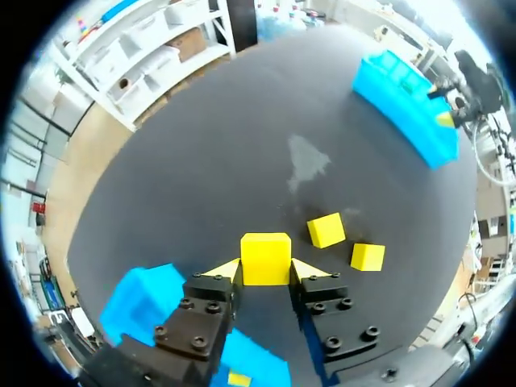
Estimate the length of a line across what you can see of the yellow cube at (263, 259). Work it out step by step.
Physical size ≈ 3.3 cm
Edges: (240, 259), (292, 259)
Size in pixels = 292 − 240 = 52 px
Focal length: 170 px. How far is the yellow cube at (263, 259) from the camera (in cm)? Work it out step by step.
Distance = focal length × physical size ÷ size in pixels = 170 × 3.3 ÷ 52 = 10.8 cm
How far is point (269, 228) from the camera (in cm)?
19.1
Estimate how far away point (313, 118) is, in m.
0.218
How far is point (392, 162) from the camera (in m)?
0.207
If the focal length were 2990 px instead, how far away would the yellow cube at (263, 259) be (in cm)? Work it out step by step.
Distance = focal length × physical size ÷ size in pixels = 2990 × 3.3 ÷ 52 = 189.8 cm
